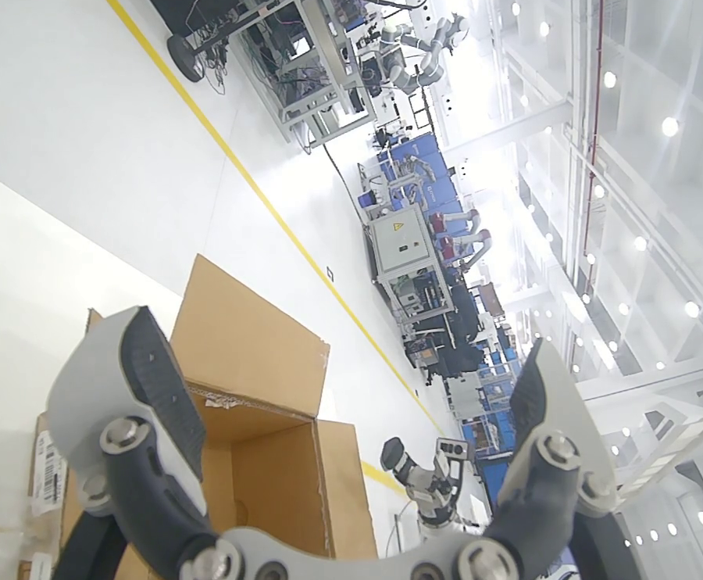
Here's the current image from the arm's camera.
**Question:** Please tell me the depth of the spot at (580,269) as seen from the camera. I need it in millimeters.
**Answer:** approximately 6514 millimeters

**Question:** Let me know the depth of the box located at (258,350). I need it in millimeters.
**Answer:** approximately 452 millimeters

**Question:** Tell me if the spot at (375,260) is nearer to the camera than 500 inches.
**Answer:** yep

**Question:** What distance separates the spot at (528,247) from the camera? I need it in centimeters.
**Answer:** approximately 683.1 centimeters

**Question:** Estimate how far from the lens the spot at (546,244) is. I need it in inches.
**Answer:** approximately 263.1 inches

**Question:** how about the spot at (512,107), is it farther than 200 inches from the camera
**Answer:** yep

